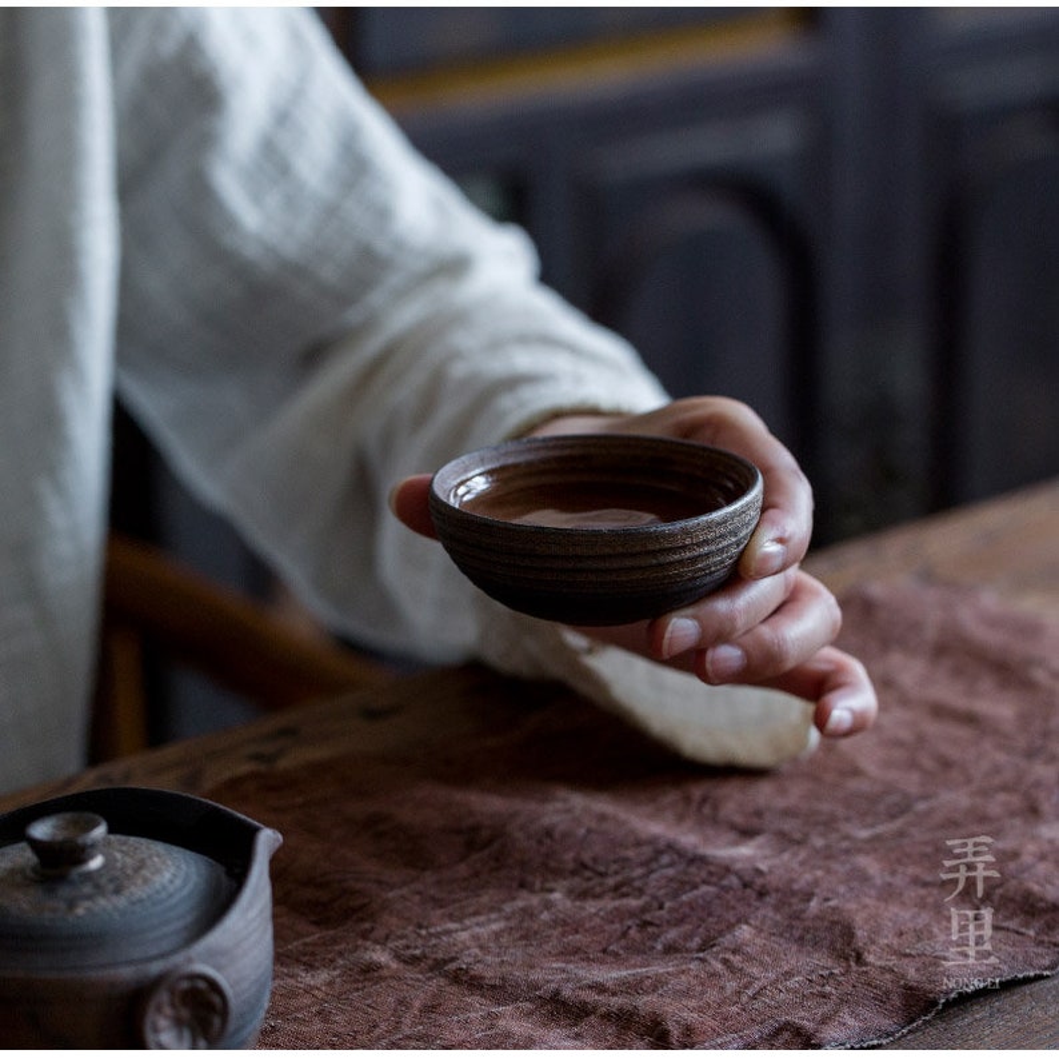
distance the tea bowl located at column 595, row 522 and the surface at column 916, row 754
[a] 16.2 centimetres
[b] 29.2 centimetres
[a] 16.2 centimetres
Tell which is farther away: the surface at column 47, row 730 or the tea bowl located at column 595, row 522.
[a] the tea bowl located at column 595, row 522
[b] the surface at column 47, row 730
[b] the surface at column 47, row 730
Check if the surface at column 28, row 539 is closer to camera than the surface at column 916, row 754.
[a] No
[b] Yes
[a] No
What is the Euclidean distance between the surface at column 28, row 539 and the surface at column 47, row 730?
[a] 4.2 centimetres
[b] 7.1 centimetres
[b] 7.1 centimetres
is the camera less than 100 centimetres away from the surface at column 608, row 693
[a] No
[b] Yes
[b] Yes
